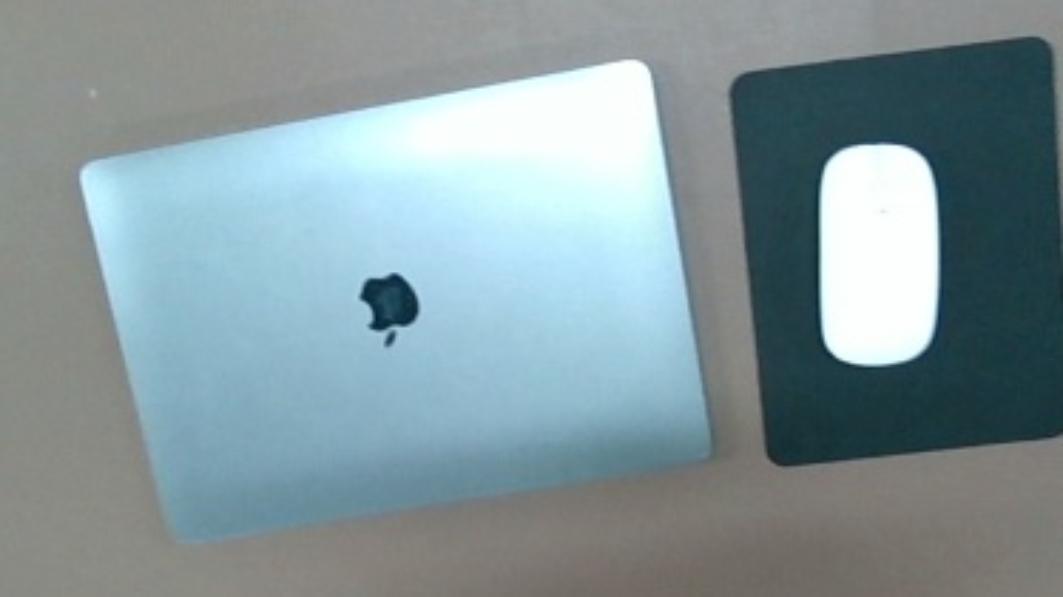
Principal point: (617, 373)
<question>Can you work out the 3D position of the mouse relative to the camera? Please use x right, y down, z forward and give the numbers in centimeters.</question>
<answer>(13.7, -6.0, 56.9)</answer>
